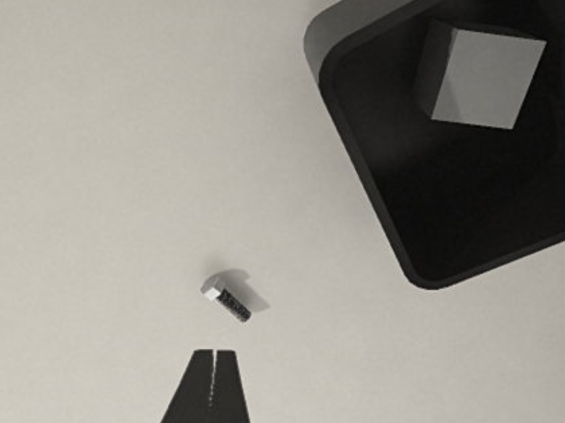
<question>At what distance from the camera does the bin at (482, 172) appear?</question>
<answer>approx. 265 mm</answer>
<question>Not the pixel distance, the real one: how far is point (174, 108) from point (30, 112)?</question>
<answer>approx. 67 mm</answer>
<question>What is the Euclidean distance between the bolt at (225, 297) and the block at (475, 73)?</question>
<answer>approx. 163 mm</answer>
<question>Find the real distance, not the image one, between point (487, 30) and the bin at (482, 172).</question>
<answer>approx. 75 mm</answer>
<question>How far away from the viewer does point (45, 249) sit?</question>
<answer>approx. 276 mm</answer>
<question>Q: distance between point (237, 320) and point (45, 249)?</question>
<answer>approx. 114 mm</answer>
